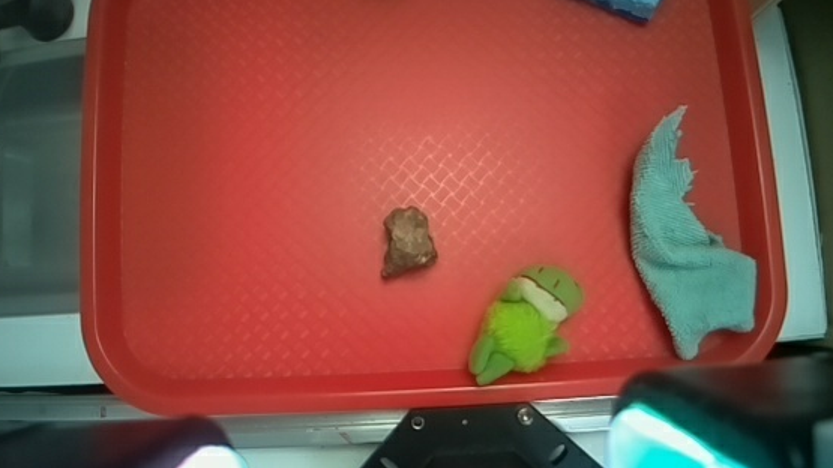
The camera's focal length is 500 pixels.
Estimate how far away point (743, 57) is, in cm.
29.1
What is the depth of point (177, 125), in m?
0.293
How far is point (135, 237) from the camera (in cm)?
28.7
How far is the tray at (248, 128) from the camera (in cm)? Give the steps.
Actual size: about 40.5 cm
Edges: (82, 172), (767, 138)
Size in the image = sqrt((767 - 82)^2 + (172 - 138)^2) = 686 px
Depth = focal length * actual size / size in the image = 500 * 40.5 / 686 = 29.5 cm
